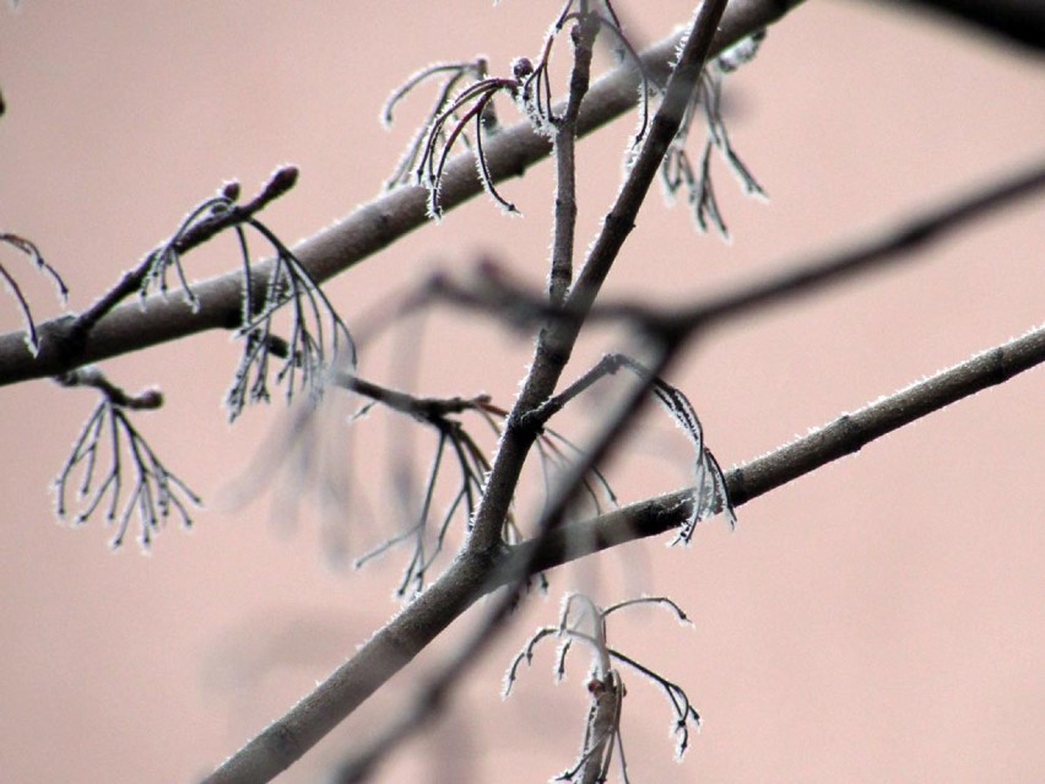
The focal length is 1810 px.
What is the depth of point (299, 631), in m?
0.343
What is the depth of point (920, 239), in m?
0.241
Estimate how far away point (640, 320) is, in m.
0.244
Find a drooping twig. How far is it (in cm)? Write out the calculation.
Pixel: (184, 242)
Edges: (71, 333), (290, 166)
Span in pixels = sqrt((290 - 71)^2 + (333 - 166)^2) = 275 px
True span: about 6.0 cm
Depth = focal length * true span / span in pixels = 1810 * 6.0 / 275 = 39.5 cm
